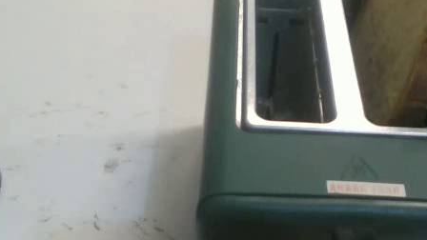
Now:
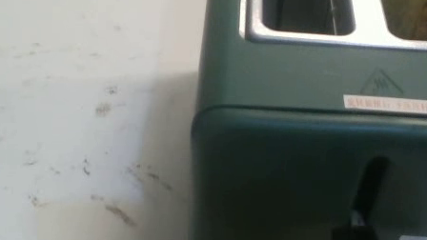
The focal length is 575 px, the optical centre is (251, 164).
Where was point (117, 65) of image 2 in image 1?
[123, 122]
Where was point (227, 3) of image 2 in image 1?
[225, 94]
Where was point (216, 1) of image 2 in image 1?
[216, 91]
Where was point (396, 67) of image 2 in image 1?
[371, 152]
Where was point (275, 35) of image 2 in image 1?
[268, 125]
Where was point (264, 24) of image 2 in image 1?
[257, 114]
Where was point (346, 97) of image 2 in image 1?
[329, 183]
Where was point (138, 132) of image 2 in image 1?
[144, 187]
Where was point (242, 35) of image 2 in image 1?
[238, 125]
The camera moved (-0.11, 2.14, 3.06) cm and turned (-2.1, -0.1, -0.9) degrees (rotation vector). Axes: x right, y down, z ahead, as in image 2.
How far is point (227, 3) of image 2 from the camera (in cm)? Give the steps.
Match in image 1: (225, 94)
Lens distortion: small
Corrected for the turn = (225, 94) rotated by (2.1, 0.1, 0.9) degrees = (227, 72)
Shift in y = 72 - 3 = 69 px
Pixels from centre = 72 - 164 = -92 px
Depth = (focal length * move down - pixels from centre * move ahead) / shift = (575 * 2.14 - (-92) * 3.06) / 69 = (1230.5 - (-281.52)) / 69 = 1512.02 / 69 = 21.9 cm
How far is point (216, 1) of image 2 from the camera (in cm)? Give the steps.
Match in image 1: (216, 91)
Lens distortion: small
Corrected for the turn = (216, 91) rotated by (2.1, 0.1, 0.9) degrees = (218, 69)
Shift in y = 69 - 1 = 68 px
Pixels from centre = 69 - 164 = -95 px
Depth = (focal length * move down - pixels from centre * move ahead) / shift = (575 * 2.14 - (-95) * 3.06) / 68 = (1230.5 - (-290.7)) / 68 = 1521.2 / 68 = 22.4 cm
